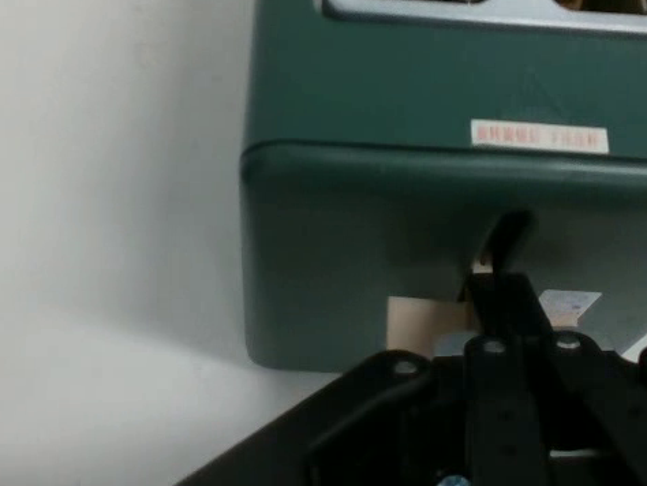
how far the green toaster @ (515, 186) from the surface at (154, 109)
A: 238 millimeters B: 463 millimeters
Answer:
A
Need depth of the green toaster @ (515, 186) from the camera.
A: 341 millimeters B: 186 millimeters C: 625 millimeters
Answer:
B
Next, the distance between the surface at (415, 204) and the surface at (303, 425).
A: 115 millimeters B: 49 millimeters C: 176 millimeters D: 75 millimeters
Answer:
D
Identify the one closer to the camera: the surface at (223, 59) or the surface at (415, 204).
A: the surface at (223, 59) B: the surface at (415, 204)
Answer:
B
Which is farther from the spot the photo was taken from, the surface at (487, 260) or the surface at (167, 135)?
A: the surface at (167, 135) B: the surface at (487, 260)
Answer:
A
Would the surface at (93, 258) be farther from the viewpoint than the surface at (303, 425)?
A: Yes B: No
Answer:
A
Roughly how far is the surface at (93, 258) from the surface at (223, 59) in the actual scene?
A: 116 millimeters B: 54 millimeters C: 250 millimeters D: 25 millimeters
Answer:
A
Find the distance between the surface at (154, 109) and the camera.
A: 385 millimeters B: 246 millimeters
Answer:
A
